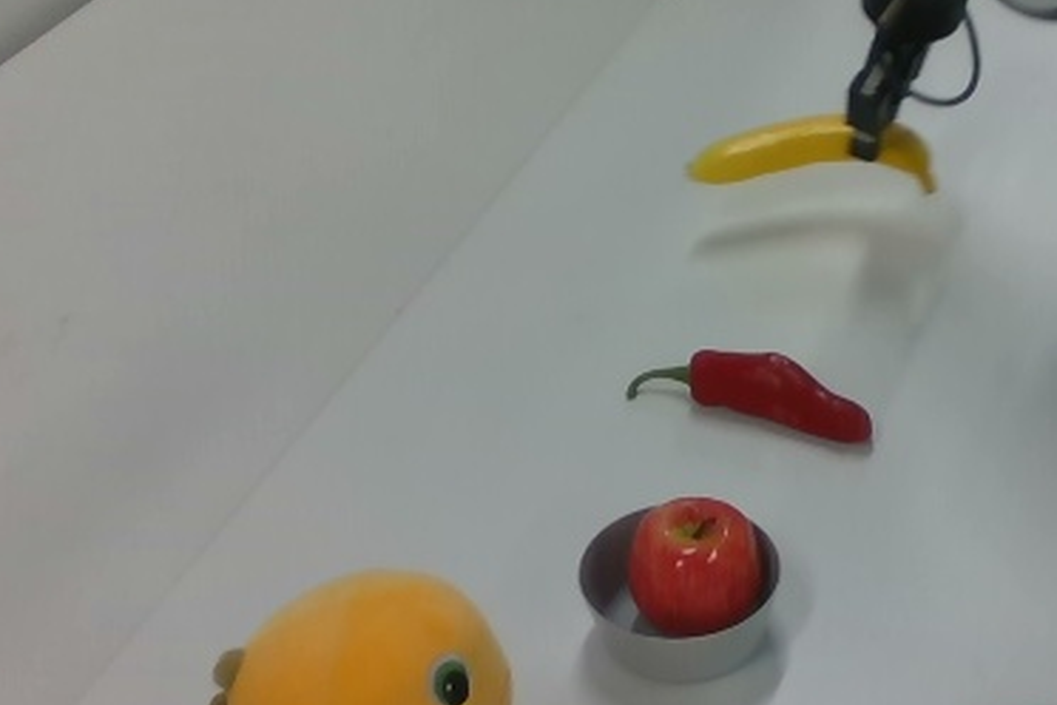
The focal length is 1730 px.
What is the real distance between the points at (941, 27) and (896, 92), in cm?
7.1
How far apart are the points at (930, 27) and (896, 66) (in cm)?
4.0
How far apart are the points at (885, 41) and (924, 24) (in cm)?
3.3
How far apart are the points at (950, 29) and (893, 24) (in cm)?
4.2
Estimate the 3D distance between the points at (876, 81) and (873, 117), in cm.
3.2
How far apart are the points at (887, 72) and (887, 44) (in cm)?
2.2
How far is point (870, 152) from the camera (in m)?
1.32
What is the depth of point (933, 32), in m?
1.22
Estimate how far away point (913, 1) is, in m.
1.20
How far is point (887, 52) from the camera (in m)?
1.24
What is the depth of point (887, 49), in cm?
123.5
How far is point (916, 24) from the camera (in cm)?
121.3
